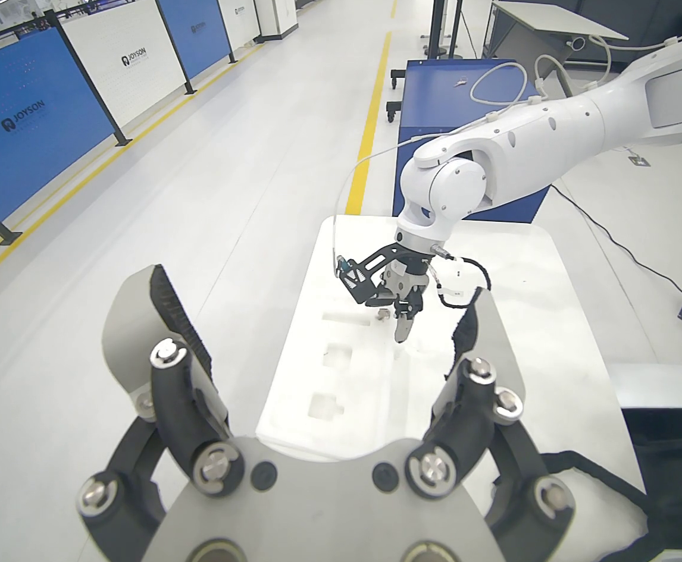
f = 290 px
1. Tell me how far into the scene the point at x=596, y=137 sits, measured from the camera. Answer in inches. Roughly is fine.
13in
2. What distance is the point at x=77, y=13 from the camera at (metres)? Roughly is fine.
2.11m
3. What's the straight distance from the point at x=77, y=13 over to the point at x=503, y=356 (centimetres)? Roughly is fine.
397cm
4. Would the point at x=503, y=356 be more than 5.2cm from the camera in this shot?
yes
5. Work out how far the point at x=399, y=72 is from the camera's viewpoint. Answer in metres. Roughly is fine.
2.94m
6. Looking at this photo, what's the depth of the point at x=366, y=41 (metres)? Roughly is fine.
4.36m
